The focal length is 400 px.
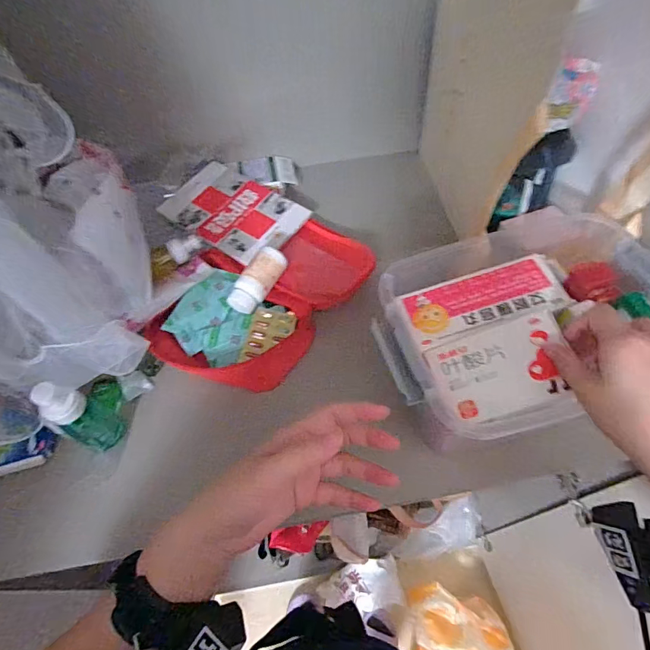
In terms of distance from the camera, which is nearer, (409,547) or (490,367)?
(490,367)

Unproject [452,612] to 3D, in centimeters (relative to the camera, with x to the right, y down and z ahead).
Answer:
(37.4, 84.3, 118.7)

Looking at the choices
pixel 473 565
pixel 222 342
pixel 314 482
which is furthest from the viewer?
pixel 473 565

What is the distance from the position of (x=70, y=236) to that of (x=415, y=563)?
130.5 cm

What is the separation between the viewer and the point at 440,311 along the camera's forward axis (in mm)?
426

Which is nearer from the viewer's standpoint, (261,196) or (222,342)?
(222,342)

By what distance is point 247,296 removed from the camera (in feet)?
1.79

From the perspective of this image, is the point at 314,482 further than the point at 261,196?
No

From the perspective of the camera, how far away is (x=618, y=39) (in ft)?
1.53

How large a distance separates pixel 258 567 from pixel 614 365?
131.1cm

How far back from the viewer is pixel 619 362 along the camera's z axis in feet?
0.97

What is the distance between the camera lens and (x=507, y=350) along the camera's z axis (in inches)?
15.15

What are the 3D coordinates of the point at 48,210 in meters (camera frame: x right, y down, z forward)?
(-0.277, -0.115, 0.406)

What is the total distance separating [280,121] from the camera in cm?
72.5

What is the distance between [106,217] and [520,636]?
1.47m

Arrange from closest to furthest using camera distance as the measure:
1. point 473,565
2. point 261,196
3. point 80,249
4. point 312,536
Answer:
point 80,249
point 261,196
point 312,536
point 473,565

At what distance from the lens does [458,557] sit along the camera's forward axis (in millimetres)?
1266

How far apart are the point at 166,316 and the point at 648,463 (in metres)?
0.52

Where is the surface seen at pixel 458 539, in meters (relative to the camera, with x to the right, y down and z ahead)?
(0.421, 0.675, 1.272)

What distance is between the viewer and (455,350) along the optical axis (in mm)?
401

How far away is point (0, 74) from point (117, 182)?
0.15 meters

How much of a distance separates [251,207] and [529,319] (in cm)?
45.2

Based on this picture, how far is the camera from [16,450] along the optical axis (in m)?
0.47
